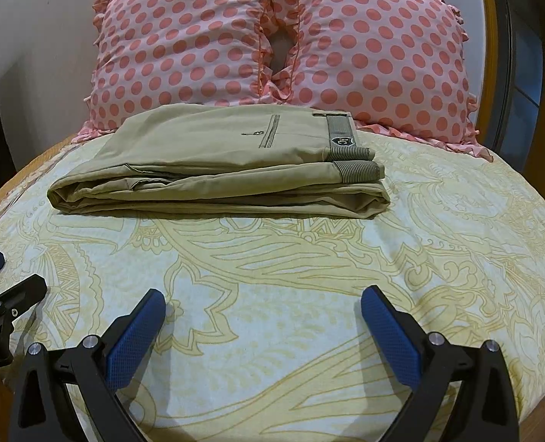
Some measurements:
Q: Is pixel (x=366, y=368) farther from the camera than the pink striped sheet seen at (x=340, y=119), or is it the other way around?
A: pink striped sheet not visible
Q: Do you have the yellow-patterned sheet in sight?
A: yes
